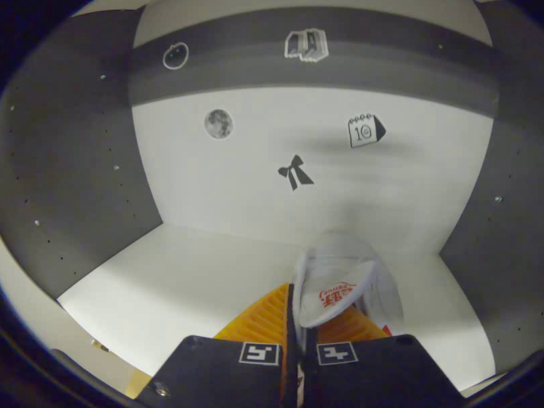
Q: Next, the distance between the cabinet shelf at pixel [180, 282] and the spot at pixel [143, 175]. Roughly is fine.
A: Roughly 8 inches
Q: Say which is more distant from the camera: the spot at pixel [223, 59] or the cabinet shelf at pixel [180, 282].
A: The cabinet shelf at pixel [180, 282]
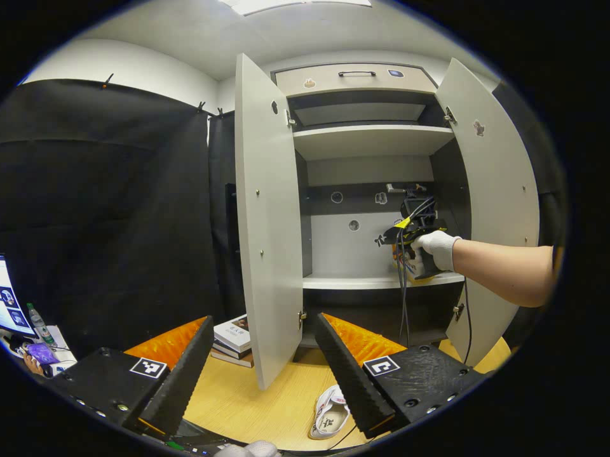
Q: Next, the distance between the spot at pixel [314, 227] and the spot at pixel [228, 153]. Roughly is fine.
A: Roughly 31 inches
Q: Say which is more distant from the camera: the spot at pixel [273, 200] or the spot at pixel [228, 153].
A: The spot at pixel [228, 153]
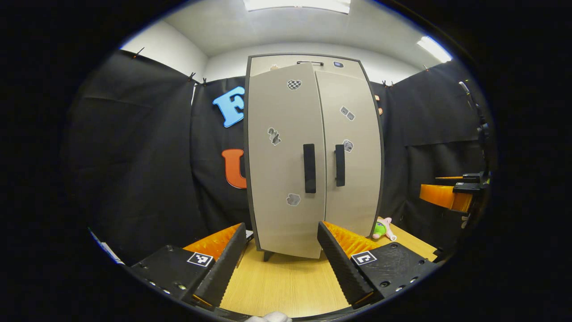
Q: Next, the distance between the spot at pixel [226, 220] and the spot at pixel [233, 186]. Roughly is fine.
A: Roughly 14 inches
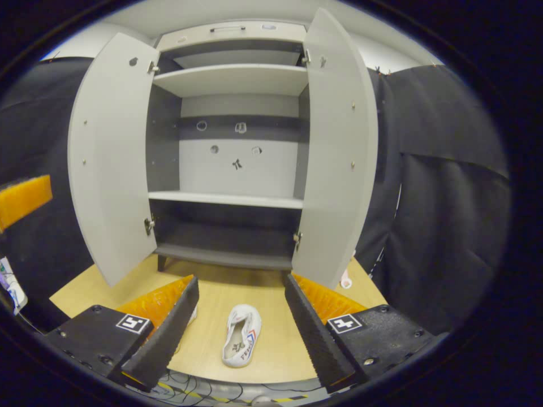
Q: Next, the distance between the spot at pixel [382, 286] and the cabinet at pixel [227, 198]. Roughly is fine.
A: Roughly 50 inches
